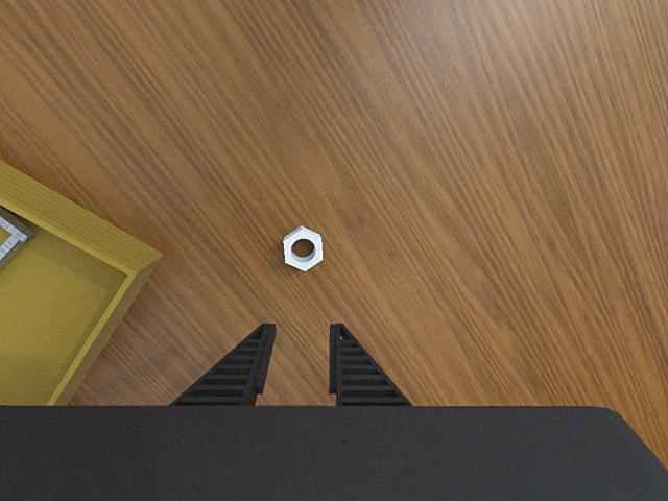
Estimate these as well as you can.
> Does the gap between the lens and the nut at x=305, y=260 exceed 7 centimeters? Answer yes or no.
Yes.
> Does the gap between the lens and the point at x=152, y=349 exceed 9 centimeters? Answer yes or no.
Yes.
> Does the gap between the lens and the point at x=5, y=196 exceed 10 centimeters? Answer yes or no.
Yes.
> Does the gap between the lens and the point at x=661, y=221 exceed 10 centimeters? Answer yes or no.
Yes.
> Does the gap between the lens and the point at x=71, y=213 exceed 10 centimeters? Answer yes or no.
Yes.
